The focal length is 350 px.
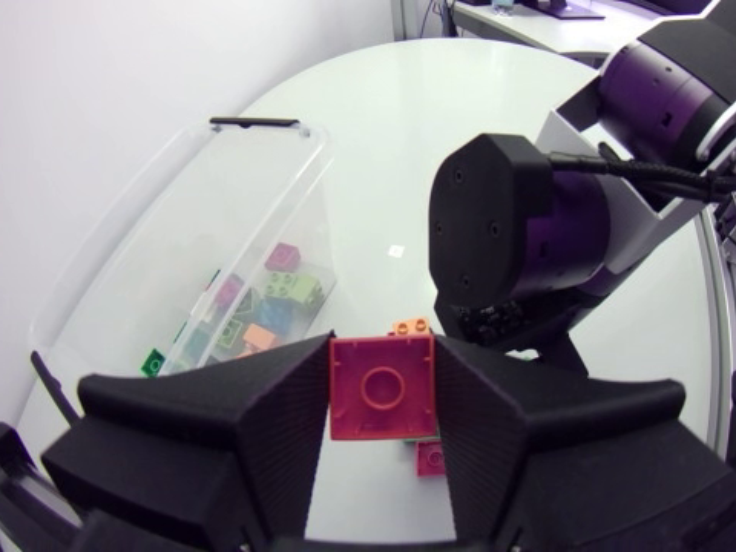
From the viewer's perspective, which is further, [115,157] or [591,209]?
[115,157]

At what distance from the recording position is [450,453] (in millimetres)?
81

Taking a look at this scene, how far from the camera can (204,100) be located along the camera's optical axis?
1.899 ft

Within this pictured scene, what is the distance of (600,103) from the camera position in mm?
113

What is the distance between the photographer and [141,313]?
1.000 feet

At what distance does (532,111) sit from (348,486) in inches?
24.93

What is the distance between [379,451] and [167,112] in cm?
63.4

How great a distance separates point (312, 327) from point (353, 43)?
1.01 meters

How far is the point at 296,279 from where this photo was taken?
29.3cm

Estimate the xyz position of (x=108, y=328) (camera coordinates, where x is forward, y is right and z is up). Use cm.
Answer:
(26.7, -25.3, -5.6)

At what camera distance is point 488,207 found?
0.333 feet

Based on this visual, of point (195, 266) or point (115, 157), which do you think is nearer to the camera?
point (195, 266)

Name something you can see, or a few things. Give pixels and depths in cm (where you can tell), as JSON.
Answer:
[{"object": "clear container", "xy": [158, 216]}, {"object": "red brick", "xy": [382, 385], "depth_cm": 10.3}]

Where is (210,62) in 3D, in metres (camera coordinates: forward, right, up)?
(0.549, -0.322, 0.420)

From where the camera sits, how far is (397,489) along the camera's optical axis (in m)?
0.26

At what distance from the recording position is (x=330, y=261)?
0.35m

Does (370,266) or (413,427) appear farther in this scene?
(370,266)

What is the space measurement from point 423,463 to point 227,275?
0.21 m
